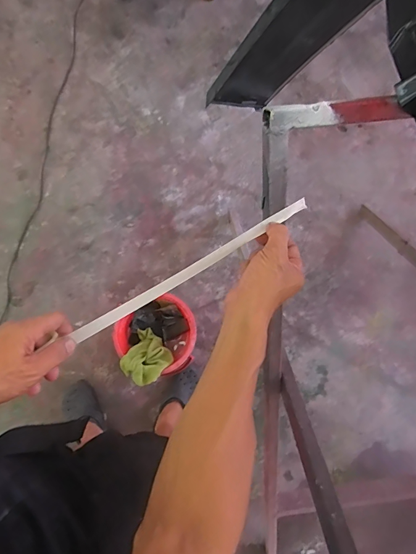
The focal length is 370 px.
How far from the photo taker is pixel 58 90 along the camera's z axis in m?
1.577

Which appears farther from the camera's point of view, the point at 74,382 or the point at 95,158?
the point at 95,158

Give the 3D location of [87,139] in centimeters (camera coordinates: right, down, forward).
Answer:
(-49.3, -56.4, 151.2)

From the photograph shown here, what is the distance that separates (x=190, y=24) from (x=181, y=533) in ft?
6.420

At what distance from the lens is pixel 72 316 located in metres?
1.326

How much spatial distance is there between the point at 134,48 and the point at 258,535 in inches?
76.31

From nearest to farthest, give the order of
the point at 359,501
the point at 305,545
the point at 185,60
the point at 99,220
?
the point at 359,501, the point at 305,545, the point at 99,220, the point at 185,60

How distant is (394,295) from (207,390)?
125.4 centimetres

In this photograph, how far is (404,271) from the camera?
1.454m

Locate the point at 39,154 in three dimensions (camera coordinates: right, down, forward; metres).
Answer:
(-0.686, -0.499, 1.508)

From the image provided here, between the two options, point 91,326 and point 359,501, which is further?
point 359,501

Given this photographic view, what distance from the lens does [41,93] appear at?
1.565m

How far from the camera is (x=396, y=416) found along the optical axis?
131.7 centimetres

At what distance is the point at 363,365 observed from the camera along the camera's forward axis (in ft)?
4.380

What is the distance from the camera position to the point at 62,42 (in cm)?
160.2

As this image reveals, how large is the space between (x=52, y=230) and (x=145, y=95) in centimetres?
69.8

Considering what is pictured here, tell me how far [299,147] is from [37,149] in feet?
3.535

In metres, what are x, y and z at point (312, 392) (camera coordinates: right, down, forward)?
(0.373, 0.410, 1.319)

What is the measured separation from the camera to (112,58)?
5.266ft

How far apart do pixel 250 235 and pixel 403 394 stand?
1.167 meters

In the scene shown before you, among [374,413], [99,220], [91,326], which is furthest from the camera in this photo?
[99,220]

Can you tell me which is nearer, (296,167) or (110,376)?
(110,376)

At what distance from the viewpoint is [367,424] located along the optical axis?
1.302 metres
